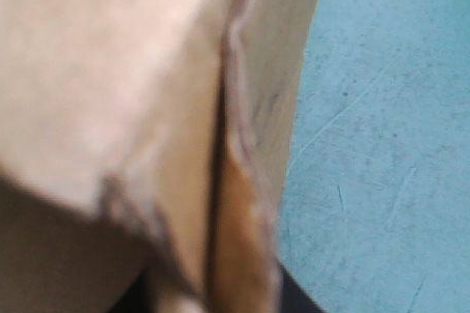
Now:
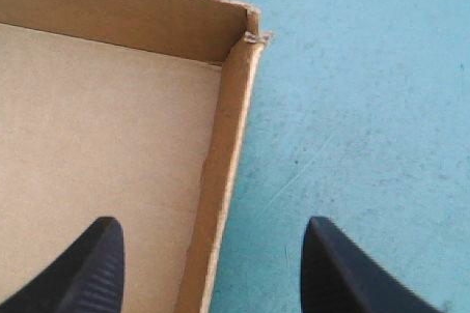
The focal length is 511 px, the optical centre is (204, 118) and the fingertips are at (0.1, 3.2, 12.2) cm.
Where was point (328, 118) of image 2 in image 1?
[379, 51]
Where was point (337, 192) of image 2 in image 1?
[400, 126]
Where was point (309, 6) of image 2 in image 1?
out of view
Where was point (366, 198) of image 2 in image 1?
[438, 133]
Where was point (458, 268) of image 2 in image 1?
out of view
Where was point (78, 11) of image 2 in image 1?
out of view
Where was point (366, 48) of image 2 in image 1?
out of view
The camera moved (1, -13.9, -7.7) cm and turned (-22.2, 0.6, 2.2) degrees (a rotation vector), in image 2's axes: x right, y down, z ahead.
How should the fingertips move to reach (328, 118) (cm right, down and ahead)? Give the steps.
In image 1: (379, 51)
Lens distortion: small
Corrected for the turn = (379, 51) rotated by (22.2, -0.6, -2.2) degrees = (390, -180)
Shift in y = -180 - 118 = -298 px
Pixels from centre = -180 - 118 = -298 px
Depth = (focal length * move down - pixels from centre * move ahead) / shift = (511 * (-13.9) - (-298) * (-7.7)) / (-298) = (-7102.9 - 2294.6) / (-298) = -9397.5 / (-298) = 31.5 cm
Right of the camera = (x - centre x) * depth / focal length = (328 - 204) * 31.5 / 511 = 7.6 cm
Down from the camera = (y - centre y) * depth / focal length = (118 - 118) * 31.5 / 511 = 0.0 cm
From the fingertips = (right, down, depth) - fingertips = (7.6, 0.0, 31.5) - (0.1, 3.2, 12.2) = (7.5, -3.2, 19.3) cm
Between the fingers? no
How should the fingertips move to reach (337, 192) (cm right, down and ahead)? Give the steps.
In image 1: (400, 126)
Lens distortion: small
Corrected for the turn = (400, 126) rotated by (22.2, -0.6, -2.2) degrees = (405, -89)
Shift in y = -89 - 192 = -281 px
Pixels from centre = -89 - 118 = -207 px
Depth = (focal length * move down - pixels from centre * move ahead) / shift = (511 * (-13.9) - (-207) * (-7.7)) / (-281) = (-7102.9 - 1593.9) / (-281) = -8696.8 / (-281) = 30.9 cm
Right of the camera = (x - centre x) * depth / focal length = (337 - 204) * 30.9 / 511 = 8.0 cm
Down from the camera = (y - centre y) * depth / focal length = (192 - 118) * 30.9 / 511 = 4.5 cm
From the fingertips = (right, down, depth) - fingertips = (8.0, 4.5, 30.9) - (0.1, 3.2, 12.2) = (7.9, 1.3, 18.7) cm
Between the fingers? no
